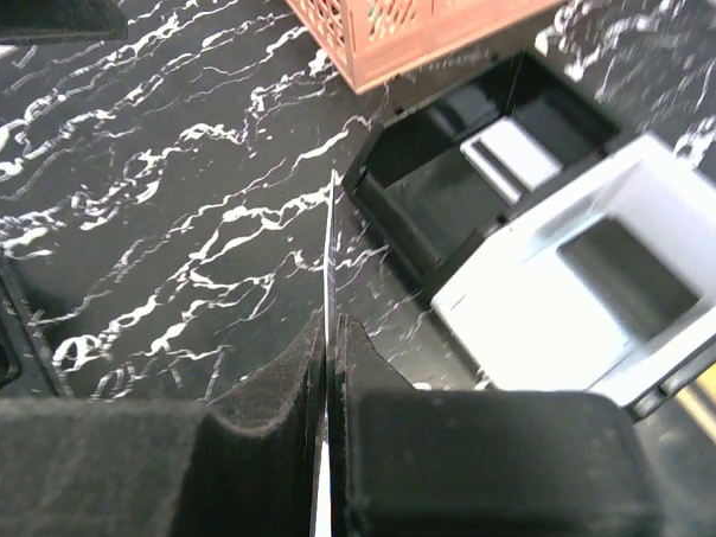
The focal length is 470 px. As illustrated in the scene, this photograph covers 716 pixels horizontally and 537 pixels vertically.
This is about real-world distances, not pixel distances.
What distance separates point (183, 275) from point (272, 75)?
22.6 cm

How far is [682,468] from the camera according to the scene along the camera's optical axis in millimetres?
298

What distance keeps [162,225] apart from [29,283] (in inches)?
4.81

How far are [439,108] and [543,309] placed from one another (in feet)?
0.563

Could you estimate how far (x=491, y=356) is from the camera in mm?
301

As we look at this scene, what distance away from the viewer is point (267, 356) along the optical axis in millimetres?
353

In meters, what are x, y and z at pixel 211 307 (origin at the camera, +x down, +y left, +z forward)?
(0.031, 0.117, 0.373)

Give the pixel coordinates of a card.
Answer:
(330,235)

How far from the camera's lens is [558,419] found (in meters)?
0.033

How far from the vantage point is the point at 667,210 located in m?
0.317

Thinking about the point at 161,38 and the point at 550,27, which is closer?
the point at 550,27

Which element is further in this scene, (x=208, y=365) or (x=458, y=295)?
(x=208, y=365)

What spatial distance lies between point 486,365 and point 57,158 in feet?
1.435

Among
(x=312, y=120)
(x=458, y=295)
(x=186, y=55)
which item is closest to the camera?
(x=458, y=295)

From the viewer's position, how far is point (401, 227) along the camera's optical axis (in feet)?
1.120

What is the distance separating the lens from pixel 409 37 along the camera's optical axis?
1.400 feet

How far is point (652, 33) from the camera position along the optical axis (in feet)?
1.504

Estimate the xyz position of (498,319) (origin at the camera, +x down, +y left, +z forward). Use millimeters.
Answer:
(38, -105, 347)
